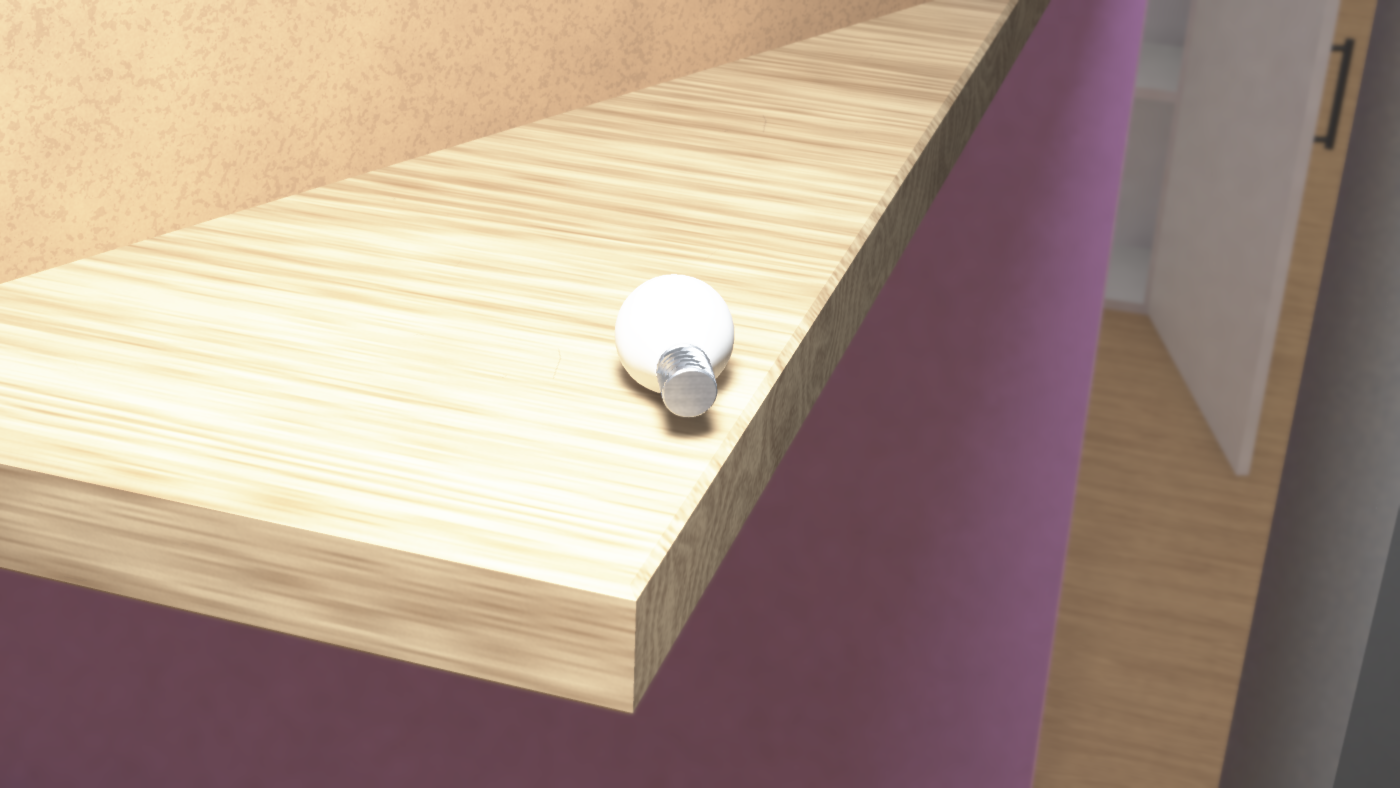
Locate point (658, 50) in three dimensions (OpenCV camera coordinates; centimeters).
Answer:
(-1.3, -10.6, 62.0)

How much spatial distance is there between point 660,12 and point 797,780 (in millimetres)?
958

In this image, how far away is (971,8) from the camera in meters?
0.707

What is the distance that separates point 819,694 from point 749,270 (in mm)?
968

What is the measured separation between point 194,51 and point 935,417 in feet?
2.839

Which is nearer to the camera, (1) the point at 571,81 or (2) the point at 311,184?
(2) the point at 311,184

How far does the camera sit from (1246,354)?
2.295 metres

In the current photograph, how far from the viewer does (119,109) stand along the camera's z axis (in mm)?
489

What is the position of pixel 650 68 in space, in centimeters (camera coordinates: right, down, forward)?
(-1.5, -10.0, 62.0)

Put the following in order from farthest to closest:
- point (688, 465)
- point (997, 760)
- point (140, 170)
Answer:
point (997, 760)
point (140, 170)
point (688, 465)

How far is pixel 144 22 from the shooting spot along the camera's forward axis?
1.591 feet

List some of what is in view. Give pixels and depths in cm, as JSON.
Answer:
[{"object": "bulb", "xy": [676, 341], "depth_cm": 42.6}]

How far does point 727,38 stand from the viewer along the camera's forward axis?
2.102 feet

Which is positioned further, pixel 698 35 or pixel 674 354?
pixel 698 35

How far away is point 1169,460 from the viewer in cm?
235.5

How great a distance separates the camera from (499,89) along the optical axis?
1.893 ft

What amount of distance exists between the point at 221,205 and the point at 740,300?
0.139m

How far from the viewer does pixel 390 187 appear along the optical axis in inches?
21.41
